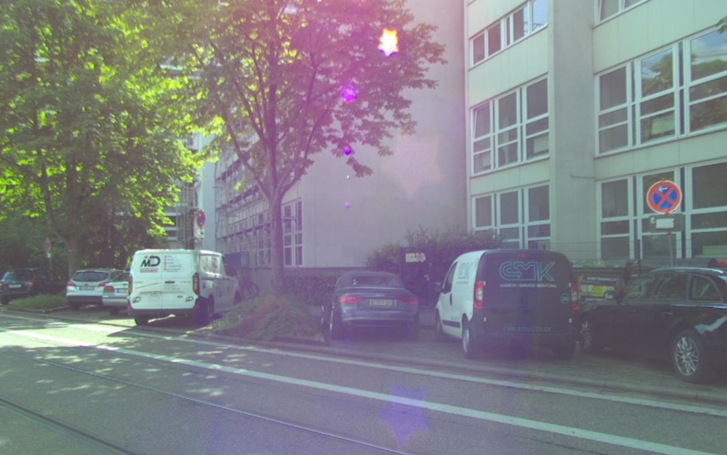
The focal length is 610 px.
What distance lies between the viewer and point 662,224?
2270 cm

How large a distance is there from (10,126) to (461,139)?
19313 mm

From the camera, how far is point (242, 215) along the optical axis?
37368 millimetres

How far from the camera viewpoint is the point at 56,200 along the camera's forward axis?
24465 mm

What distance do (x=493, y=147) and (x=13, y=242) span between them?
32779 mm

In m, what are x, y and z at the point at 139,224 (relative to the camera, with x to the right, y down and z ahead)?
(-11.78, -0.16, 31.61)

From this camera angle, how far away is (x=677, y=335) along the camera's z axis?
26.0ft

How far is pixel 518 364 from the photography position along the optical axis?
896 centimetres

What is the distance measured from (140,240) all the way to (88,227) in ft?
13.4

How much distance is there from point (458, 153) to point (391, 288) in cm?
1700

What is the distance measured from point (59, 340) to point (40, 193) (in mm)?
17279

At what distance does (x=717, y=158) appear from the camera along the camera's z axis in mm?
17821

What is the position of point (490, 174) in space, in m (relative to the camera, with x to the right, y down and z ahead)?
(5.13, -2.06, 25.09)

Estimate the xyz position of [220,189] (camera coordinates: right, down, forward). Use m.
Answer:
(-9.98, -2.56, 42.28)

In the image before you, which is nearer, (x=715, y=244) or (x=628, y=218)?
(x=715, y=244)

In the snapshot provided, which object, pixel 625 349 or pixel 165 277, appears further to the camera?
pixel 165 277

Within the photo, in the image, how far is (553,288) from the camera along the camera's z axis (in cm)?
919

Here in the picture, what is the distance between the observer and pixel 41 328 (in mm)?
16182

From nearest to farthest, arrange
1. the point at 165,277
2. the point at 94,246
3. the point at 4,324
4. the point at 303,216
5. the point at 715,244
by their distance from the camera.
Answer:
the point at 165,277, the point at 4,324, the point at 715,244, the point at 303,216, the point at 94,246

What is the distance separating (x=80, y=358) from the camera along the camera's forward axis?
10.1m

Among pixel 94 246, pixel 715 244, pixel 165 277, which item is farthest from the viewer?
pixel 94 246

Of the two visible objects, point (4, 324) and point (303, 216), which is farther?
point (303, 216)

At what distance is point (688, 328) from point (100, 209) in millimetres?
27445
